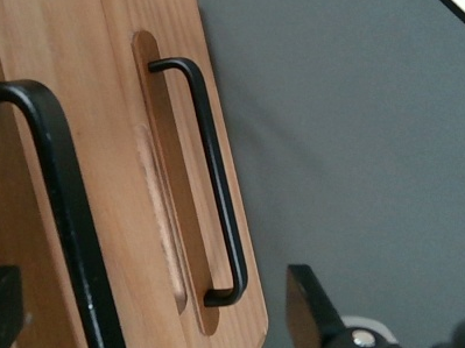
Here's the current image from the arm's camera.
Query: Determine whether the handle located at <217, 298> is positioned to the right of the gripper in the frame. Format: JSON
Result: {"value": true}
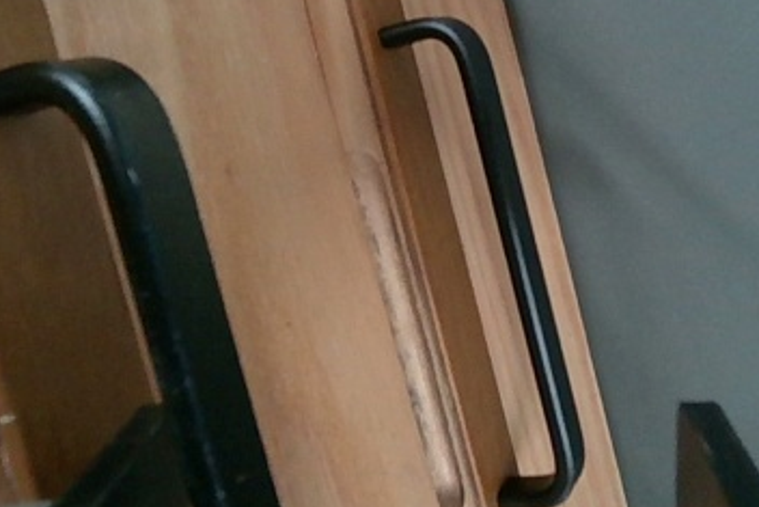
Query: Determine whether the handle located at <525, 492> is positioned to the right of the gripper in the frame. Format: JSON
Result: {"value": true}
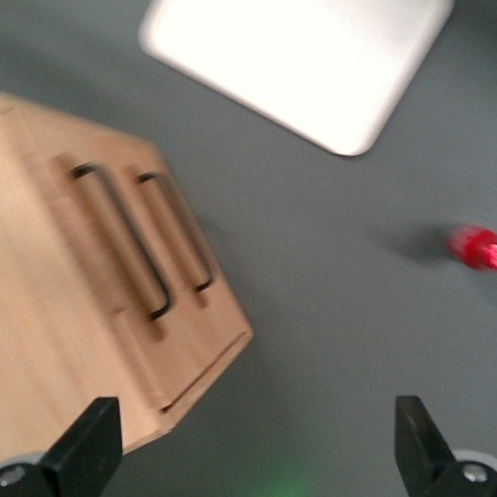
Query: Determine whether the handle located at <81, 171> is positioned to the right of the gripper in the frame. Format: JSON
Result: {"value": false}
